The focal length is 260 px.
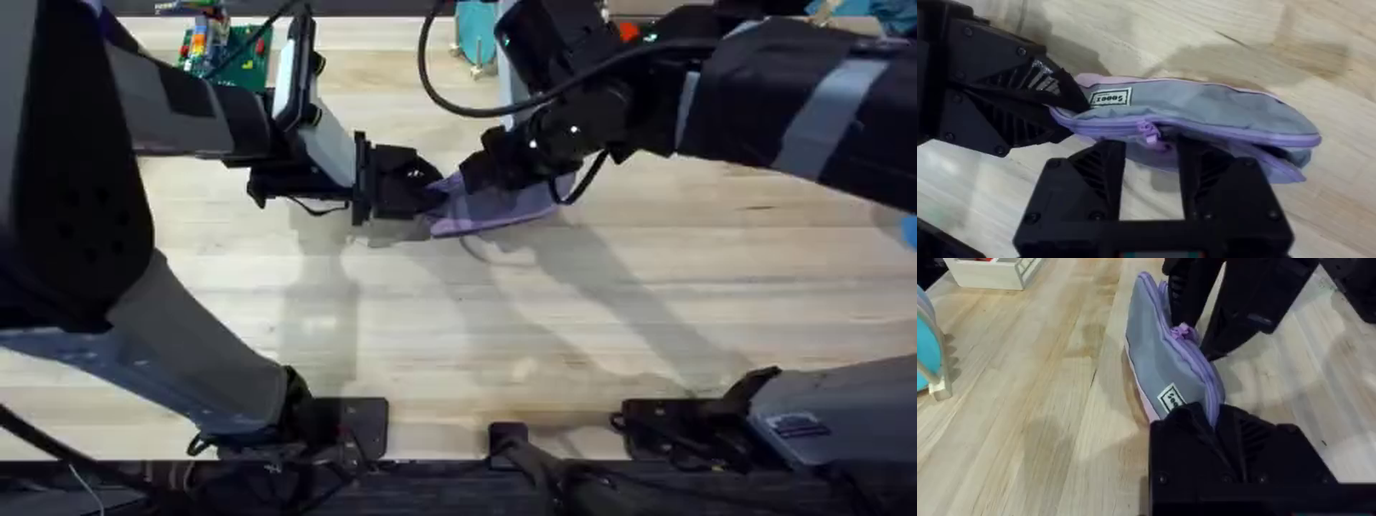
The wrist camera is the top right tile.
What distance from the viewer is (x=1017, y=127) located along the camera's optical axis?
0.201m

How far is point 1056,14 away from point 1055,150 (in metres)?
0.150

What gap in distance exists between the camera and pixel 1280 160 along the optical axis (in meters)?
0.202

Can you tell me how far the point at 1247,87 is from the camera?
257mm

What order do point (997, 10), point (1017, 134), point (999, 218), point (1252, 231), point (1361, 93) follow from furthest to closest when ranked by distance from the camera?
1. point (999, 218)
2. point (997, 10)
3. point (1361, 93)
4. point (1017, 134)
5. point (1252, 231)

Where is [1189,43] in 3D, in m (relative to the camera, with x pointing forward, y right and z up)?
(0.259, 0.040, 0.081)

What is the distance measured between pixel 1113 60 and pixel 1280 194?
0.223 meters

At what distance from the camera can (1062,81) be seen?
0.642 feet

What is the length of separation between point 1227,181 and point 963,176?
1.137ft

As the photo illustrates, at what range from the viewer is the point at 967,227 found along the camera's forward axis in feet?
1.151

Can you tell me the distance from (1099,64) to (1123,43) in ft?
0.113

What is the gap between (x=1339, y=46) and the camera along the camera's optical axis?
0.781ft

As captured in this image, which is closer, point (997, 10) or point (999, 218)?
point (997, 10)

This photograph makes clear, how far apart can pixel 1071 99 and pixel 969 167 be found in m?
0.224

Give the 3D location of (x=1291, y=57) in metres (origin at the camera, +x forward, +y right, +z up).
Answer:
(0.246, 0.133, 0.063)

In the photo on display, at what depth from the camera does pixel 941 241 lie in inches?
13.86

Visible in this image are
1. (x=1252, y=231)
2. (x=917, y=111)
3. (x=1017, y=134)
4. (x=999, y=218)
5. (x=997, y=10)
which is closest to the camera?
(x=1252, y=231)

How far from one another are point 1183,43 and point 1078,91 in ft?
0.384

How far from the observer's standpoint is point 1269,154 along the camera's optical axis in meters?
0.201

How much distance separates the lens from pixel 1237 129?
0.192 m

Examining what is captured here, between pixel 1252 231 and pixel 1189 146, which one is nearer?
pixel 1252 231

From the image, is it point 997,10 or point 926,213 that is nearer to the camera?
point 997,10

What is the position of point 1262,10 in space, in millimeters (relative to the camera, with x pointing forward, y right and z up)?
(243, 104, 107)
